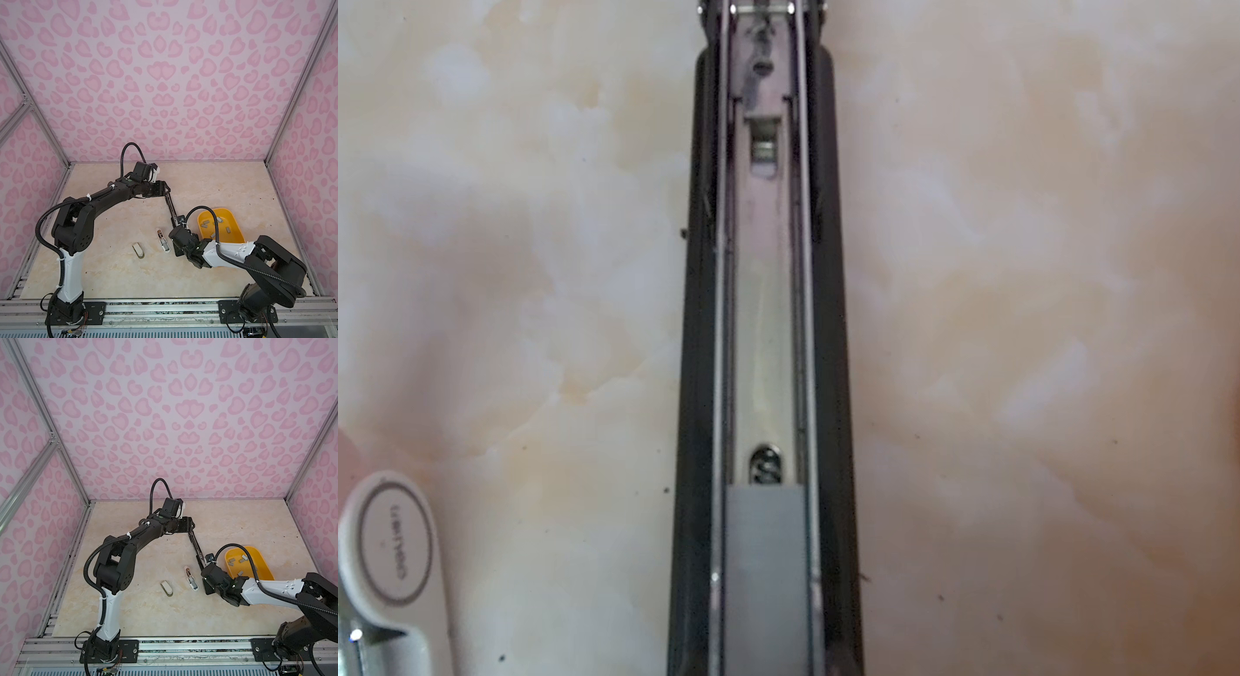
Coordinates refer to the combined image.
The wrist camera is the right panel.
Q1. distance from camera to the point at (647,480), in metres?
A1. Roughly 0.120 m.

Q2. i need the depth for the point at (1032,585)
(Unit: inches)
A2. Maybe 4.6 in.

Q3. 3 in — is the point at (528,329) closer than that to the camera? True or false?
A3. false

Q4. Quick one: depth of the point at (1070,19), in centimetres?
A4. About 14.7 cm.

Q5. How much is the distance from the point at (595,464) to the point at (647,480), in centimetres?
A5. 1.1 cm

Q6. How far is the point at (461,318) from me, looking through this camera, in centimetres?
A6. Looks like 12.8 cm.

